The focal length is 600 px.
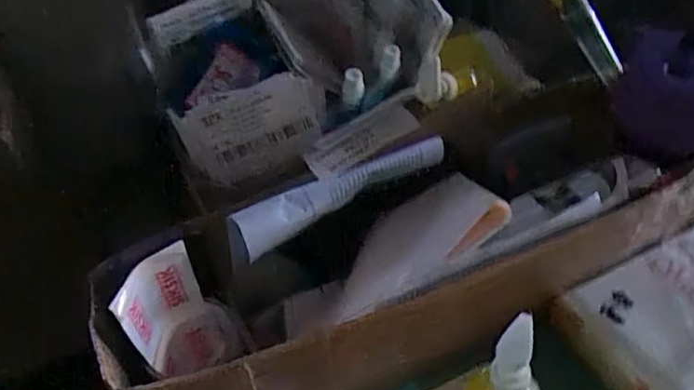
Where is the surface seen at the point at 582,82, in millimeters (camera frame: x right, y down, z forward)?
(246, -118, 631)

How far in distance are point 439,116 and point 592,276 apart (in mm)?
215

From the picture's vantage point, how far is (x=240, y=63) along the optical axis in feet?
1.888

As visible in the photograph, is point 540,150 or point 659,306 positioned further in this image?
point 540,150

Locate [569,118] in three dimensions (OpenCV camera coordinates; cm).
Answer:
(23.4, -8.1, 63.5)

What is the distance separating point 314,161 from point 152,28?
20.8cm

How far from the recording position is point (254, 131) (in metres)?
0.516

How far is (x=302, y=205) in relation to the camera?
20.44 inches

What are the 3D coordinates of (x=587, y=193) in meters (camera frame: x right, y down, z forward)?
(0.204, -0.002, 0.513)

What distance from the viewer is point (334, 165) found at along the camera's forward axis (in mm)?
518

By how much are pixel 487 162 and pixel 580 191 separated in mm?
137

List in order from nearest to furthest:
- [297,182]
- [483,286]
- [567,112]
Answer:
[483,286] → [297,182] → [567,112]

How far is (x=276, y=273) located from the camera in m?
0.584

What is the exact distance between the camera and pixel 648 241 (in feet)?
1.937

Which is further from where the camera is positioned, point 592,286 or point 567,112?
point 567,112

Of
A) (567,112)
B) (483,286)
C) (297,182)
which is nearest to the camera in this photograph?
(483,286)

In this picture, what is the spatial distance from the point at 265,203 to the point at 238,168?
0.058m

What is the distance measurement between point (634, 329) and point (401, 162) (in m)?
0.253

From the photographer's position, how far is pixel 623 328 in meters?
0.536

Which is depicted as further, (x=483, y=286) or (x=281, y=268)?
(x=281, y=268)

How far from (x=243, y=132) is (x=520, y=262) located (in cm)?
25.7

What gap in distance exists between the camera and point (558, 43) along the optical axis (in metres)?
0.653

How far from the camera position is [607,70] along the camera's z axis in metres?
0.627
